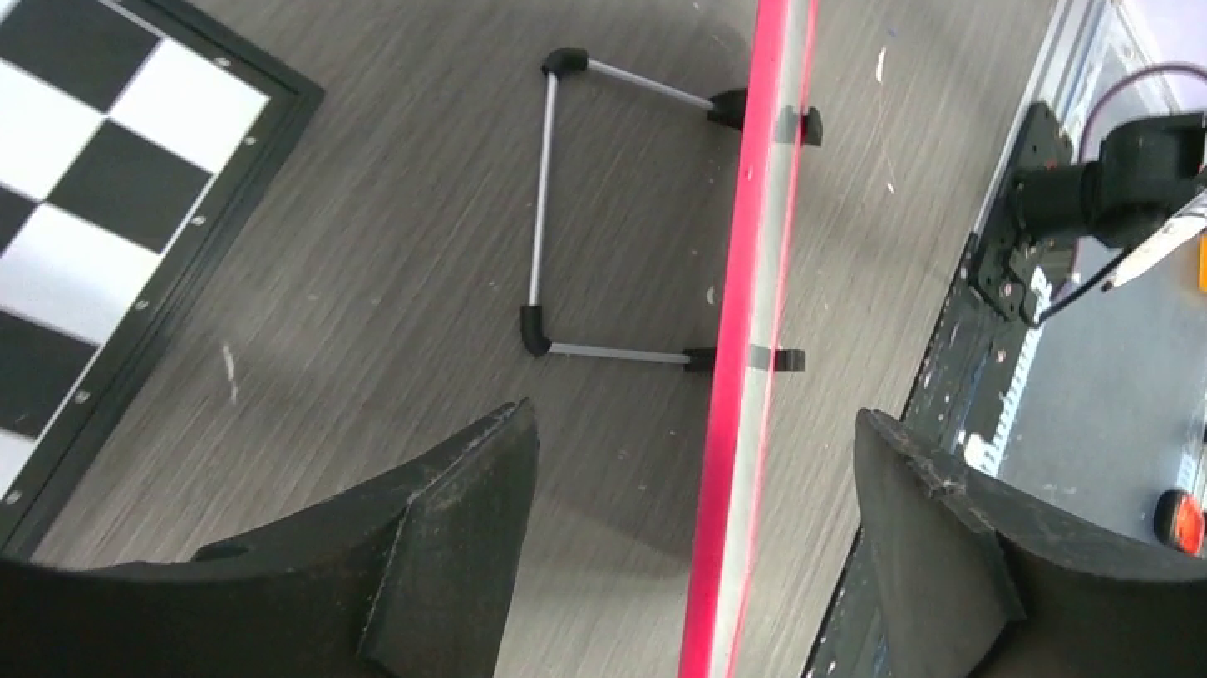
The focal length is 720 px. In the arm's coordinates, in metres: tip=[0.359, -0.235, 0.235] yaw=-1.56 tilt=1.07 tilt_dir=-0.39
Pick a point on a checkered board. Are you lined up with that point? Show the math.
Checkered board: pixel (143, 115)
Spot straight below the gripper: (421, 397)
Offset right in the image ~ -0.105 m
Offset up in the image ~ 0.101 m
Image right, in the arm's axes = (cos(yaw), sin(yaw)) = (cos(-1.56), sin(-1.56)) = (0.011, -1.000)
Image up, in the arm's axes = (-sin(yaw), cos(yaw)) = (1.000, 0.011)
Move = offset right * image right + offset up * image up = -0.105 * (0.011, -1.000) + 0.101 * (1.000, 0.011) = (0.100, 0.106) m
Goal = tip + move = (0.359, -0.235) + (0.100, 0.106) = (0.459, -0.129) m
Length of the move = sqrt(0.100**2 + 0.106**2) = 0.146 m
Lined up (within 0.02 m)? 0.146 >= 0.02, so no
